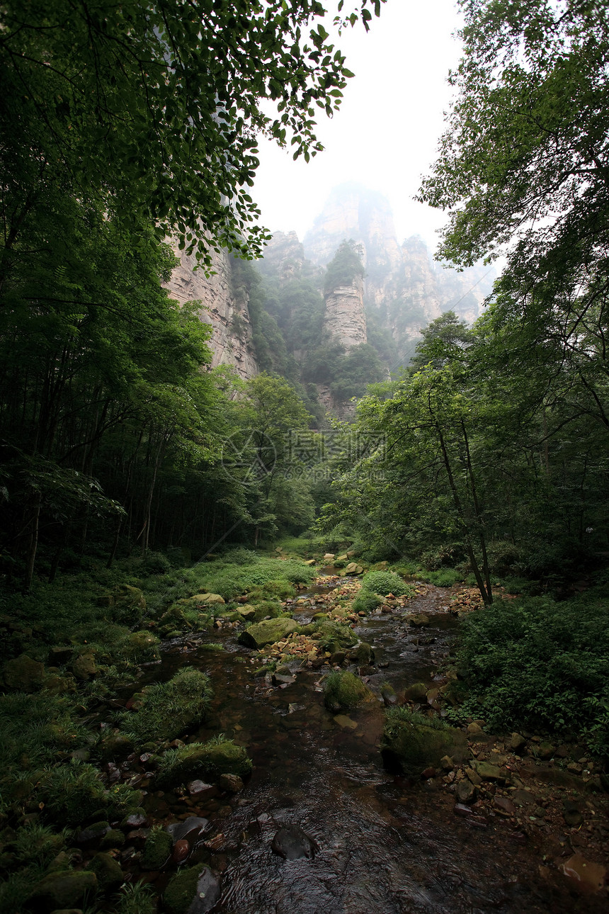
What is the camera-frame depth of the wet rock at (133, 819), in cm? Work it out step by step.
Opposite edges: (121, 828), (145, 812)
Physical span across the view ≈ 29.4 cm
Span in the image = sqrt((145 - 121)^2 + (828 - 812)^2) = 29 px
Focal length ≈ 330 px
Depth = focal length * physical span / span in the image = 330 * 29.4 / 29 = 334.6 cm
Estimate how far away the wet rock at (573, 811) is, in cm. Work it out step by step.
Opposite edges: (567, 799), (576, 826)
Physical span across the view ≈ 26.9 cm
Span in the image = sqrt((576 - 567)^2 + (826 - 799)^2) = 28 px
Depth = focal length * physical span / span in the image = 330 * 26.9 / 28 = 317.0 cm
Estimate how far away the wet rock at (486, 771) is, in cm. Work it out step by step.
Opposite edges: (473, 768), (503, 774)
Physical span across the view ≈ 35.3 cm
Span in the image = sqrt((503 - 473)^2 + (774 - 768)^2) = 31 px
Depth = focal length * physical span / span in the image = 330 * 35.3 / 31 = 375.8 cm
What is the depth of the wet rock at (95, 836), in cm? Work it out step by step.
Opposite edges: (75, 843), (110, 828)
Physical span across the view ≈ 35.7 cm
Span in the image = sqrt((110 - 75)^2 + (843 - 828)^2) = 38 px
Depth = focal length * physical span / span in the image = 330 * 35.7 / 38 = 310.0 cm
